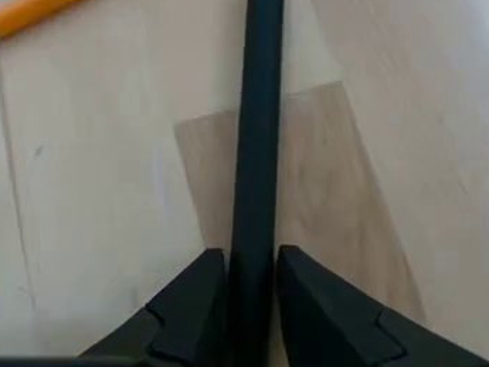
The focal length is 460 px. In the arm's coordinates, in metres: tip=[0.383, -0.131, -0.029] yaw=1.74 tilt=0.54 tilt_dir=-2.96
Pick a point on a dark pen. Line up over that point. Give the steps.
Dark pen: at (260, 132)
Spot straight below the gripper: (254, 273)
Error right in the image ≈ 0.001 m
Error up in the image ≈ 0.032 m
Image right, in the arm's axes = (cos(yaw), sin(yaw)) = (cos(1.74), sin(1.74)) = (-0.168, 0.986)
Image up, in the arm's axes = (-sin(yaw), cos(yaw)) = (-0.986, -0.168)
Move = error right × image right + error up × image up = 0.001 × (-0.168, 0.986) + 0.032 × (-0.986, -0.168) = (-0.032, -0.004) m
Target = tip + move = (0.383, -0.131) + (-0.032, -0.004) = (0.351, -0.135) m
Length of the move = √((-0.032)² + (-0.004)²) = 0.032 m
Lined up before moving (within 0.02 m)? 0.032 ≥ 0.02, so no
